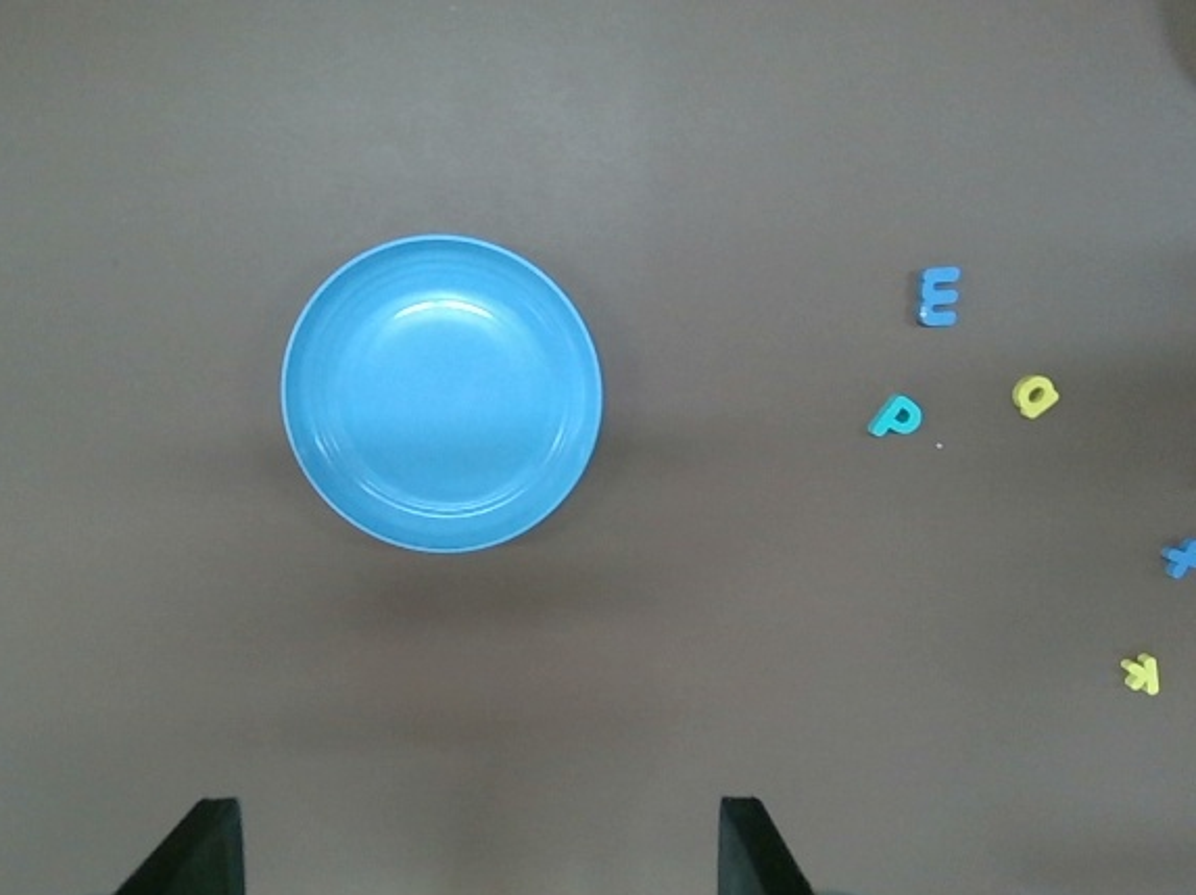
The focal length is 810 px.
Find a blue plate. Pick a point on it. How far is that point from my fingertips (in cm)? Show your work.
Where the fingertips would meet: at (483, 815), depth ~ 16.4 cm
Blue plate: at (441, 380), depth ~ 51.7 cm
Ahead = object depth - fingertip depth = 51.7 - 16.4 = 35.3 cm
Right of the fingertips ~ -4.9 cm
Down from the fingertips ~ -14.5 cm
Total distance = sqrt(ahead**2 + right**2 + down**2) = sqrt(35.3**2 + (-4.9)**2 + (-14.5)**2) = 38.5 cm
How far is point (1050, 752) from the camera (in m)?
0.63
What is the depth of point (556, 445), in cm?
52.9
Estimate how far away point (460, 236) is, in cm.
47.5
